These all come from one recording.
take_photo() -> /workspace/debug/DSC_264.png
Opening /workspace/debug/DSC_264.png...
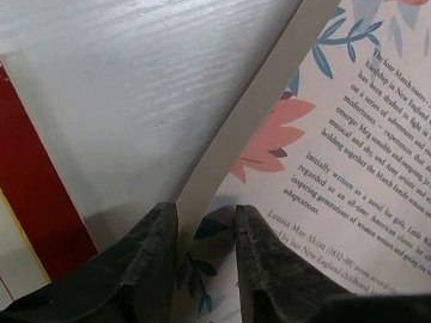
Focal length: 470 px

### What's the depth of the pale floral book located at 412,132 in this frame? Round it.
Estimated at 16 cm.

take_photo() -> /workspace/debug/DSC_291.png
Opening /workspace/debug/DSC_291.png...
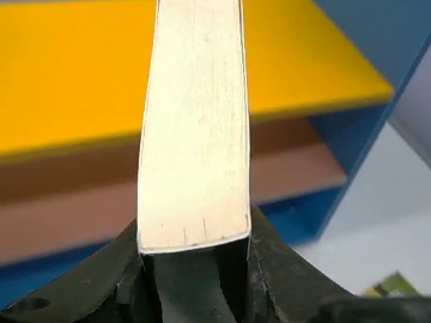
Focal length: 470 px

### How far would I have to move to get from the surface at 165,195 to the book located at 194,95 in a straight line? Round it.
~3 cm

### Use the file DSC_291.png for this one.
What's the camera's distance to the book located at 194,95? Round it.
Maybe 12 cm.

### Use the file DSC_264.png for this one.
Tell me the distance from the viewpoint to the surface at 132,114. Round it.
That's 16 cm.

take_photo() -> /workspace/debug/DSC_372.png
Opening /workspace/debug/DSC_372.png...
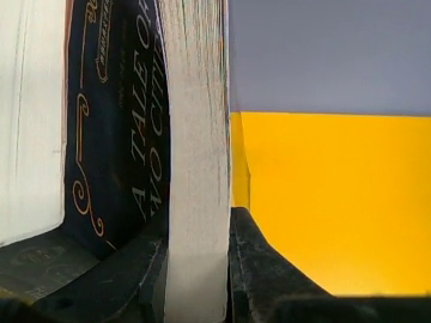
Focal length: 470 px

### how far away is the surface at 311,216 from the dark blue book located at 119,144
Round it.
My estimate is 23 cm.

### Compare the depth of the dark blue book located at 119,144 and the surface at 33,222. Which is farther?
I think the dark blue book located at 119,144.

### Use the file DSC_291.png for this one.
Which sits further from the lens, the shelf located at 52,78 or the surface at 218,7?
The shelf located at 52,78 sits farther back.

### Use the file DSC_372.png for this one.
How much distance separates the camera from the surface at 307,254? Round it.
I'd estimate 32 cm.

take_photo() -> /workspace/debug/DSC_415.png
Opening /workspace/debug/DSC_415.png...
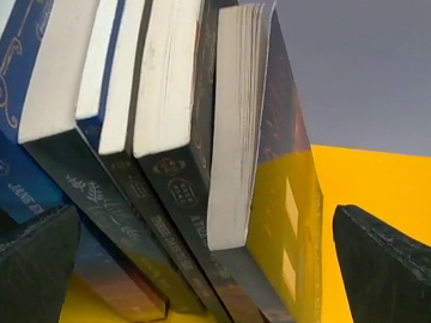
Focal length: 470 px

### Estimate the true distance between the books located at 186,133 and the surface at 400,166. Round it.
32 cm

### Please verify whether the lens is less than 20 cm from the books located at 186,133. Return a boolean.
True

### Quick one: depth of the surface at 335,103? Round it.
Approximately 59 cm.

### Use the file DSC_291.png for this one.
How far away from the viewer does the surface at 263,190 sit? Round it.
52 cm, roughly.

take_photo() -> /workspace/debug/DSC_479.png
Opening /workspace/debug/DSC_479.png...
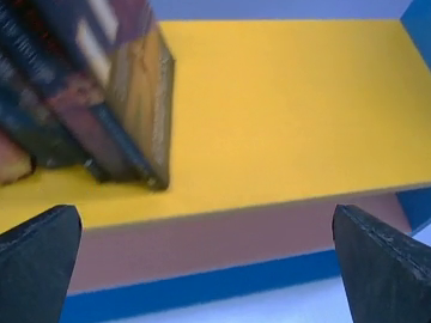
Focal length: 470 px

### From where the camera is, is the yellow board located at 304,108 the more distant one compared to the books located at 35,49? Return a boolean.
True

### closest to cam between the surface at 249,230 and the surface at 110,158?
Looks like the surface at 110,158.

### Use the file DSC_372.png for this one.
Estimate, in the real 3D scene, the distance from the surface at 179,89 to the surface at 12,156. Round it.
Looks like 4 cm.

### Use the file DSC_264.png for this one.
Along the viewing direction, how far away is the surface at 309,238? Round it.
It's about 15 cm away.

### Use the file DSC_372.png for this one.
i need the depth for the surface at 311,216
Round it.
Depth: 34 cm.

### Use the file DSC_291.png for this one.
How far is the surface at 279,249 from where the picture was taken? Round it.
Maybe 10 cm.

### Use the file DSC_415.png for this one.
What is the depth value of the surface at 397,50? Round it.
Roughly 52 cm.

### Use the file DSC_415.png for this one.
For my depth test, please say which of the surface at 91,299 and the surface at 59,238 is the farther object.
Looks like the surface at 91,299.

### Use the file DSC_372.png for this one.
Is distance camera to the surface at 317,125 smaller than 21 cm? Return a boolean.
False

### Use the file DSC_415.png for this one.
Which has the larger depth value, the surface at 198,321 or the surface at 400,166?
It's the surface at 400,166.

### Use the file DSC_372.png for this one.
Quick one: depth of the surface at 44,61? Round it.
The surface at 44,61 sits about 10 cm away.

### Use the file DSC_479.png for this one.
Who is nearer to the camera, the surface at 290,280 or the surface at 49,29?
The closer one is the surface at 49,29.

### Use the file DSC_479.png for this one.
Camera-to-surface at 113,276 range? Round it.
It's roughly 44 cm from the lens.

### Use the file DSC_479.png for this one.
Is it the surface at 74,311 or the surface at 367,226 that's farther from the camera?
The surface at 74,311 is more distant.

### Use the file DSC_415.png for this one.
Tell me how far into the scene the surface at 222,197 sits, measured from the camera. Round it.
It's about 16 cm away.

